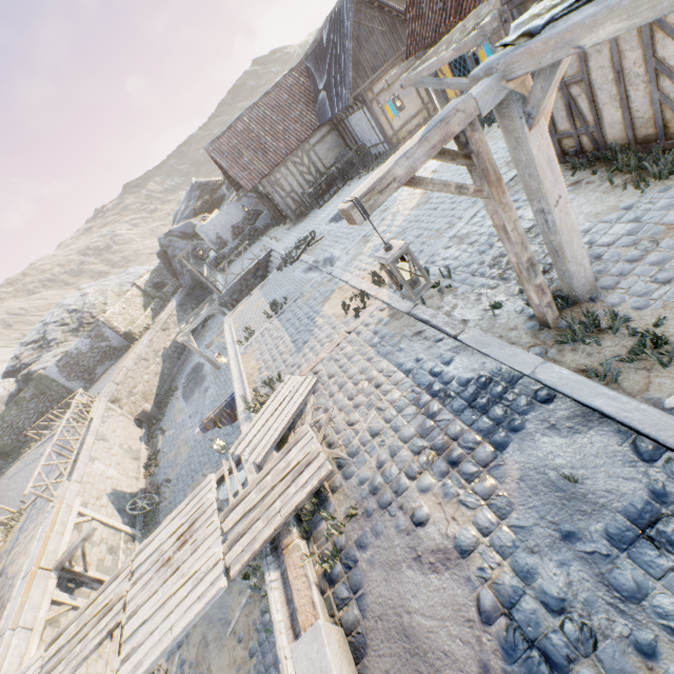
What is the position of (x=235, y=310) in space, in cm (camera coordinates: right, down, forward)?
(-458, -121, 1518)

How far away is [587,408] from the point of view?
11.6 feet

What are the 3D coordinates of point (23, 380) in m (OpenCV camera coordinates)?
(-26.28, 3.67, 28.27)

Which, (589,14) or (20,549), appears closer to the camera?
(589,14)

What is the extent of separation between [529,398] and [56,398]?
33.8 m

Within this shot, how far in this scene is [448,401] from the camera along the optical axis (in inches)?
184

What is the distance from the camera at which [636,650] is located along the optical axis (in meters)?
2.31

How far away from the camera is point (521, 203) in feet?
22.3

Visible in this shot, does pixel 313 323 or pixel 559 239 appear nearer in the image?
pixel 559 239

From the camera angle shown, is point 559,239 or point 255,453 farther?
point 255,453

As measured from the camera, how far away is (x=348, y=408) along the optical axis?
19.3 feet

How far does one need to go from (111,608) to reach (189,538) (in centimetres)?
178

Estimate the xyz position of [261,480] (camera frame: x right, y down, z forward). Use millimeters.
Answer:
(-1248, 2383, 5586)

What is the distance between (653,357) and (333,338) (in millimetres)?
5547

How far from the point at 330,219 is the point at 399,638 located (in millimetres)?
14883

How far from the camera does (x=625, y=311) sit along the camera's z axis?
13.0 ft

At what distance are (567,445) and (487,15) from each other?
788cm

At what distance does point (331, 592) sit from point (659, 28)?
817 cm

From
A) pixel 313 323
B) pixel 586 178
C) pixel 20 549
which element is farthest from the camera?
pixel 20 549

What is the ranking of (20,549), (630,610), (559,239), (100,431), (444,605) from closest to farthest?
(630,610)
(444,605)
(559,239)
(20,549)
(100,431)

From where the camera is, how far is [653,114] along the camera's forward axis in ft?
16.8

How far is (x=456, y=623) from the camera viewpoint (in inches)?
118

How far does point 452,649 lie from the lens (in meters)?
2.91
